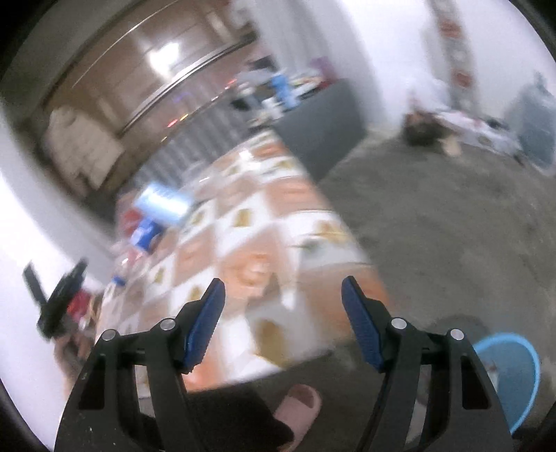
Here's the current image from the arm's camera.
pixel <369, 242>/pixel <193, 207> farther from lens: pixel <369, 242>
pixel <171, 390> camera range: 4.2 centimetres
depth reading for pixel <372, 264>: 55.3 centimetres
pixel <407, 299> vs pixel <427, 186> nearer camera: pixel <407, 299>
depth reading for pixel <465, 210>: 47.1 centimetres
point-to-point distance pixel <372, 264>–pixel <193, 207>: 47.4 centimetres
